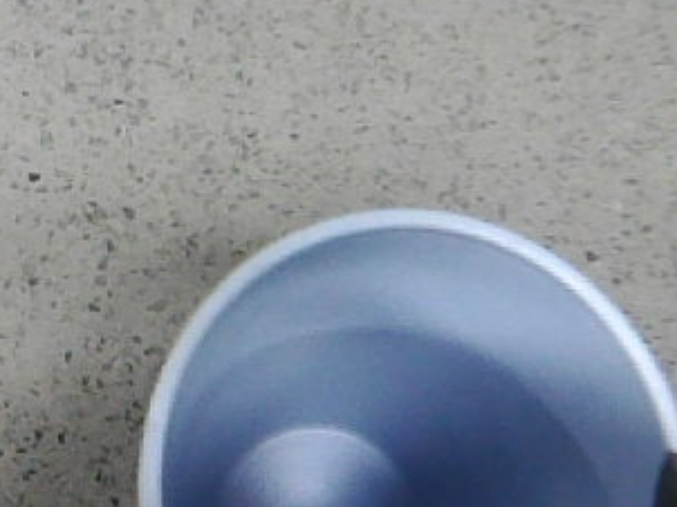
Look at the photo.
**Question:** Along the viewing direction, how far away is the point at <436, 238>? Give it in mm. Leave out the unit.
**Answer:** 168

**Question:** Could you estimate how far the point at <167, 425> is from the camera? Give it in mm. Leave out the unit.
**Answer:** 150

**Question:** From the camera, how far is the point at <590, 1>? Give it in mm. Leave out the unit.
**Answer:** 310

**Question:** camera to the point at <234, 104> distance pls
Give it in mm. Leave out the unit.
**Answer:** 282

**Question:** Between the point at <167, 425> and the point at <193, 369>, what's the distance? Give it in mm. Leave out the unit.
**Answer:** 13

